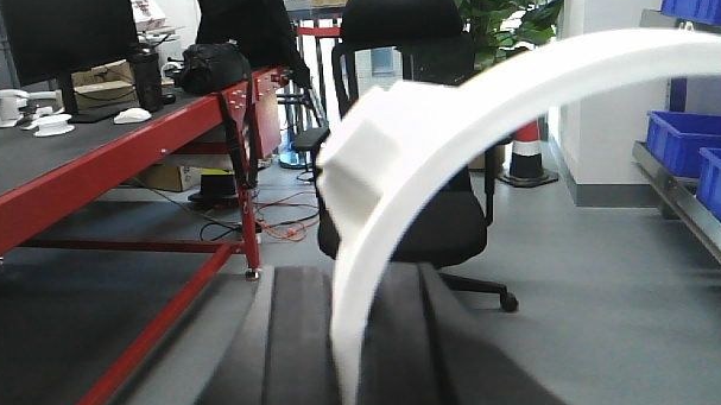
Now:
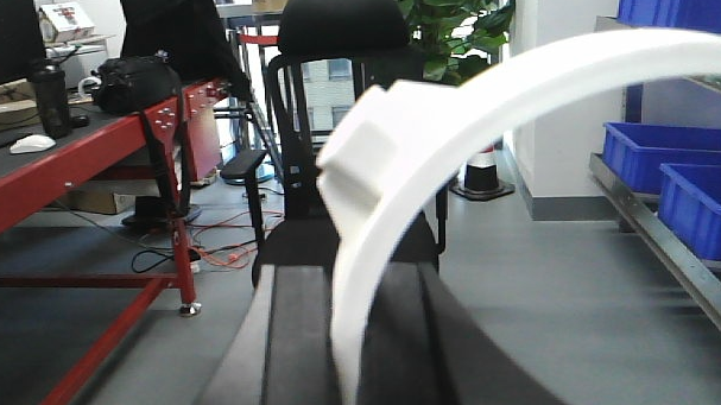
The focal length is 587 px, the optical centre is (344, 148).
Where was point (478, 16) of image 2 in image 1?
[526, 9]
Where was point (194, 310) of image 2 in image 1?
[258, 275]
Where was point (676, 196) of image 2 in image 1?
[714, 178]
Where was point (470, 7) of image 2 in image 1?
[519, 1]
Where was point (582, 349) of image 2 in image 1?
[620, 319]
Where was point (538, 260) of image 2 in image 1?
[580, 241]
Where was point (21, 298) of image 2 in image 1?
[103, 261]
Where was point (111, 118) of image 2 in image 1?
[193, 97]
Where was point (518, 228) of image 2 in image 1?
[561, 212]
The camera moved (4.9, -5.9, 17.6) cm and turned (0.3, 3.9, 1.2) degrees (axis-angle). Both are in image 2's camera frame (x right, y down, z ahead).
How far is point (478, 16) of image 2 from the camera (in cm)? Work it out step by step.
In image 1: (526, 9)
Lens distortion: small
Corrected for the turn = (526, 9) rotated by (-0.3, -3.9, -1.2) degrees = (480, 11)
Parallax in y = 11 - 16 = -5 px, too small to triangulate
Estimated depth ≈ 277.2 cm
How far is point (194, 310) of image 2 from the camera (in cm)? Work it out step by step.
In image 1: (258, 275)
Lens distortion: small
Corrected for the turn = (258, 275) rotated by (-0.3, -3.9, -1.2) degrees = (219, 282)
Parallax in y = 282 - 310 = -28 px
Pixels from centre = 282 - 148 = 134 px
Depth = (focal length · move down - pixels from centre · move ahead) / parallax = (587 · (-5.9) - 134 · 17.6) / (-28) = (-3463.3 - 2358.4) / (-28) = -5821.7 / (-28) = 207.9 cm
